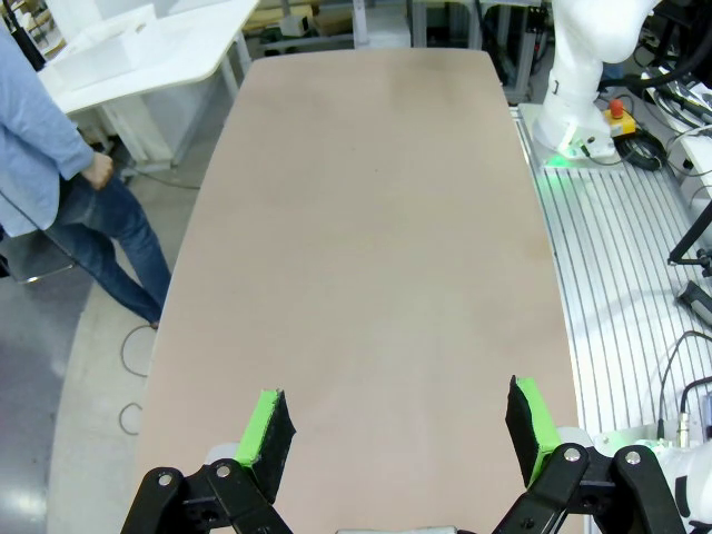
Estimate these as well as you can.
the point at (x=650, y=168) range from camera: 0.83 metres
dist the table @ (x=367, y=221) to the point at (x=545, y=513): 0.58 metres
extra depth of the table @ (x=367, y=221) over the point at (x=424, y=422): 0.16 metres
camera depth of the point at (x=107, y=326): 1.64 metres
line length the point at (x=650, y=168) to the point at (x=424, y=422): 0.89 metres
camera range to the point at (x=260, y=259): 0.62 metres
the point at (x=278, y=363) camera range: 0.53 metres
